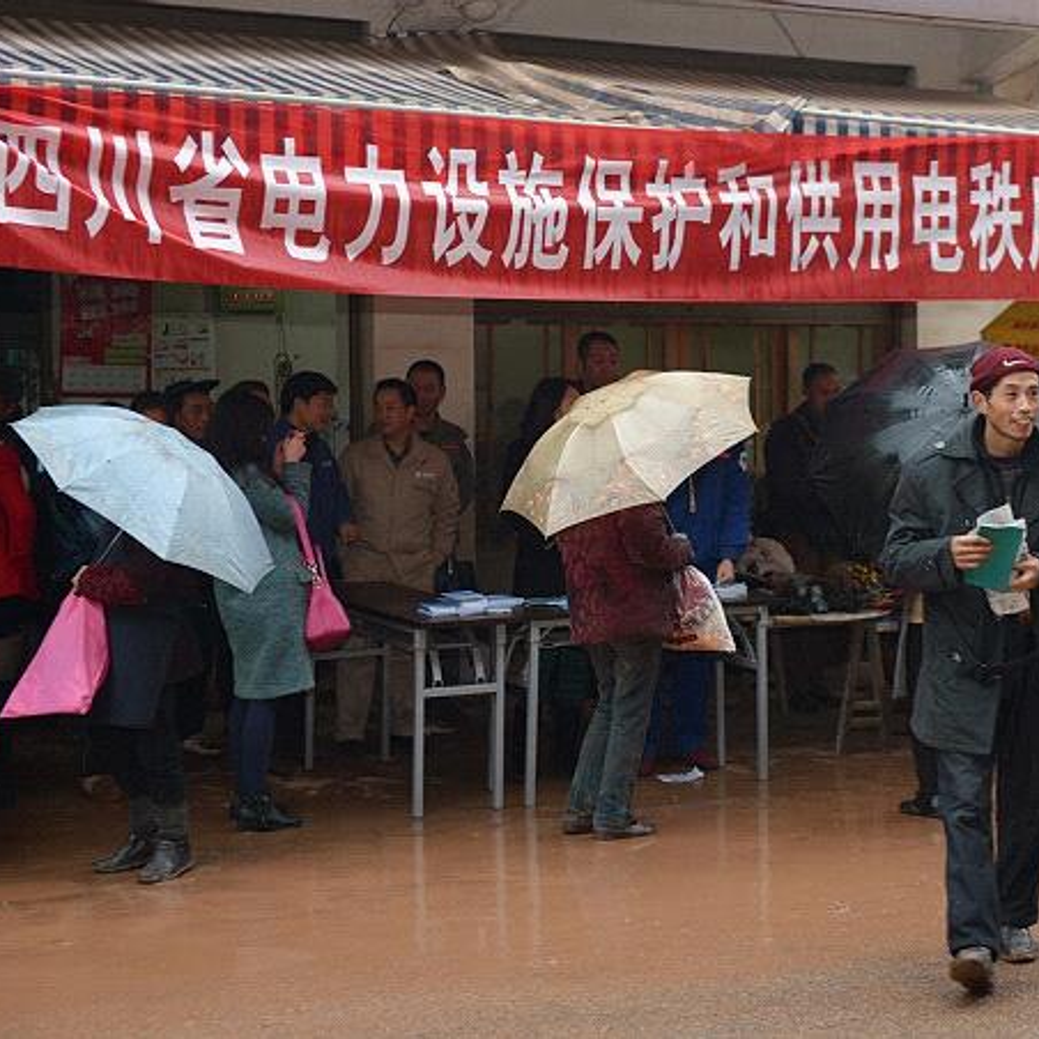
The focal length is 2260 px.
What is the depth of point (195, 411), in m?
10.148
